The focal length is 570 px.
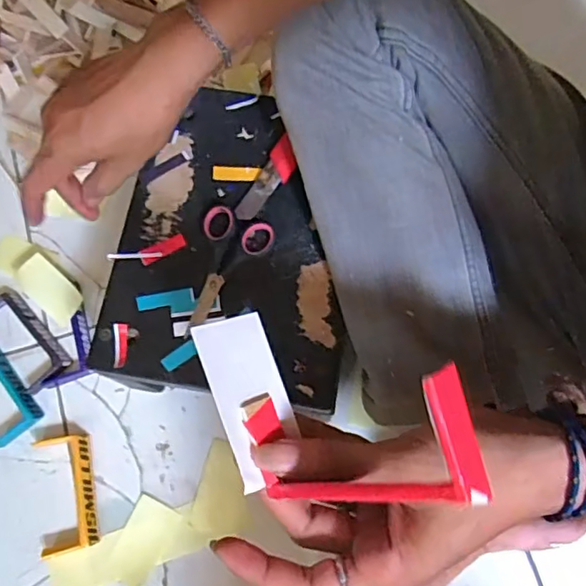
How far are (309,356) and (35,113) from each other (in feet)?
1.54

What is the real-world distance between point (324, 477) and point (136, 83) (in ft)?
0.86

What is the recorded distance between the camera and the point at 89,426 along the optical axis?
57.5 cm

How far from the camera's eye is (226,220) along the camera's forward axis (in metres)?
0.49

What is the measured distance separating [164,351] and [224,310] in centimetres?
5.9

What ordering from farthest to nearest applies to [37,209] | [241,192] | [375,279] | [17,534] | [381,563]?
[17,534] > [241,192] > [375,279] > [37,209] > [381,563]

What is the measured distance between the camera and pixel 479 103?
1.430ft

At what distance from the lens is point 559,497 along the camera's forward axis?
252 mm

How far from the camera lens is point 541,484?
0.825 feet

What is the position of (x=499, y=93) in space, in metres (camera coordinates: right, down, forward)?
(0.162, -0.156, 0.443)

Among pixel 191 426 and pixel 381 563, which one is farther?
pixel 191 426

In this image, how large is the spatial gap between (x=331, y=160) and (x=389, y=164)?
0.151ft

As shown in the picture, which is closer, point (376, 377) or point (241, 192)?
point (376, 377)

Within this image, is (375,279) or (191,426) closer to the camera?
(375,279)

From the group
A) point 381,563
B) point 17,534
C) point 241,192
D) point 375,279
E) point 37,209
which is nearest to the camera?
point 381,563

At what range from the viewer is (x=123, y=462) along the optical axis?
0.57 meters

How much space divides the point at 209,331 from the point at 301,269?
21.3 cm

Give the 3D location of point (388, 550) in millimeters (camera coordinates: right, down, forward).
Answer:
(43, 115, 253)

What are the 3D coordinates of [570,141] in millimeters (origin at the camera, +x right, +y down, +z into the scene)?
(227, -123, 463)

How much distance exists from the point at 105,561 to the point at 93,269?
0.954 ft

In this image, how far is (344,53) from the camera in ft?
1.32

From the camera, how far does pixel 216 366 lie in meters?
0.28

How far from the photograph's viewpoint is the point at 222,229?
1.584 ft
